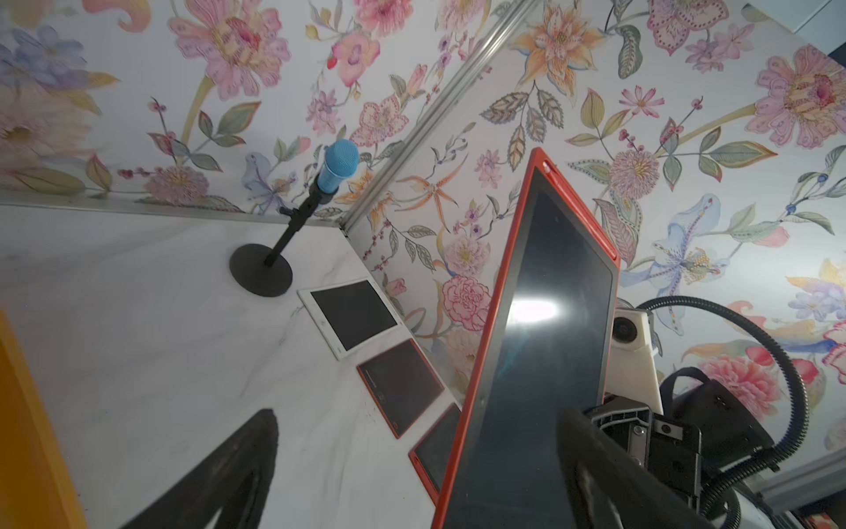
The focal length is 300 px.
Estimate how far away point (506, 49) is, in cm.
74.5
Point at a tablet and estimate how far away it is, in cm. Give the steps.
Location: (350, 311)
Edge pixels: (336, 284), (370, 341)
Apparent size = √((370 − 336)² + (341 − 284)²) = 66 px
Actual size ≈ 14.4 cm
Depth = focal length × actual size ÷ apparent size = 300 × 14.4 ÷ 66 = 65.5 cm
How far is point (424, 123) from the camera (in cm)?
82.1
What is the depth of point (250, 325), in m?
0.466
